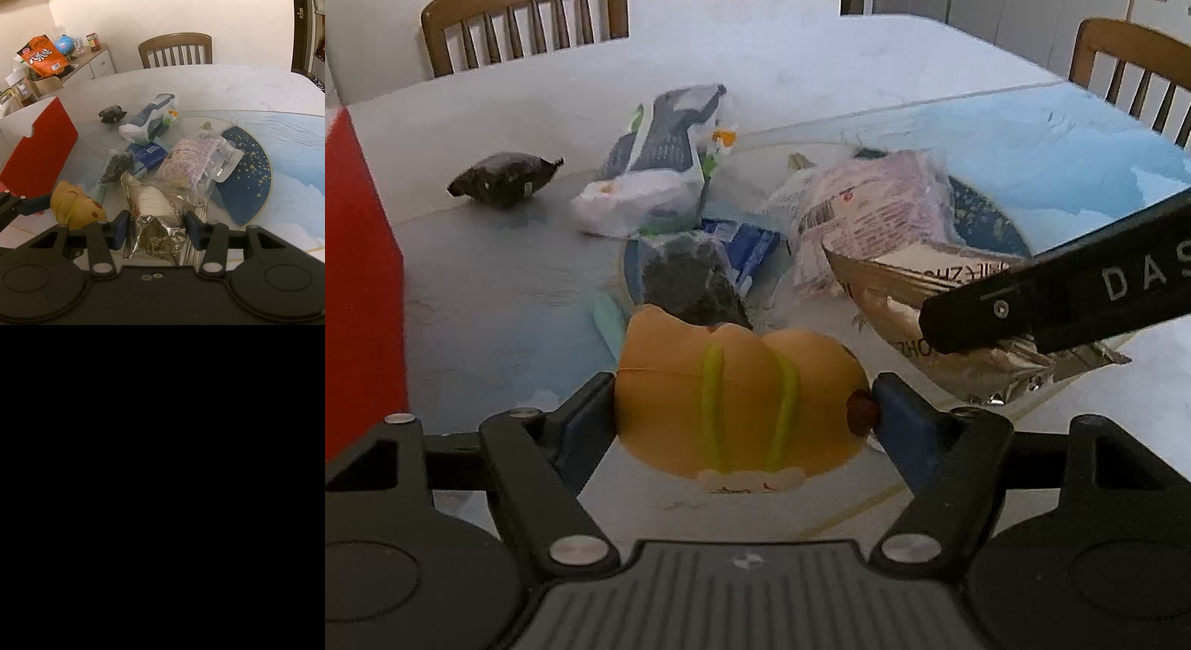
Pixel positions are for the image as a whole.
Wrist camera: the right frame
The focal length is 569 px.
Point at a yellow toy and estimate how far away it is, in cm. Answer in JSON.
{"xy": [739, 397], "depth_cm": 13.3}
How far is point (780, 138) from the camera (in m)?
0.431
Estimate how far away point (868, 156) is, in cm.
41.0
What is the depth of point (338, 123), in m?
0.227
